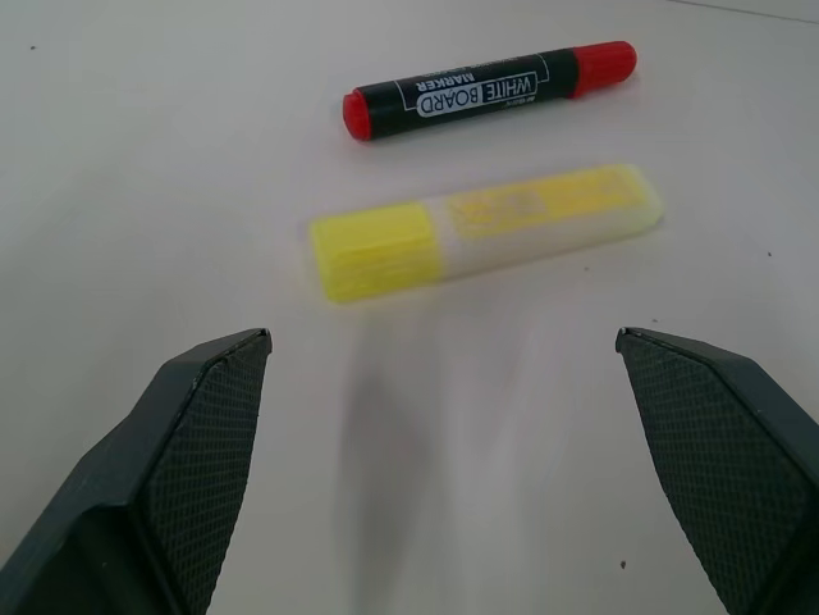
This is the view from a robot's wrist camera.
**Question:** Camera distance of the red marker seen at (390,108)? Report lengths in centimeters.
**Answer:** 17.4 centimeters

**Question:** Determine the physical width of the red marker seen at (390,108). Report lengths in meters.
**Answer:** 0.016 meters

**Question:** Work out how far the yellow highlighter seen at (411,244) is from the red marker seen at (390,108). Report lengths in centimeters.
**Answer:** 5.7 centimeters

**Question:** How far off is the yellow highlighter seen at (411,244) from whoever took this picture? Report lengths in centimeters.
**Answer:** 14.7 centimeters

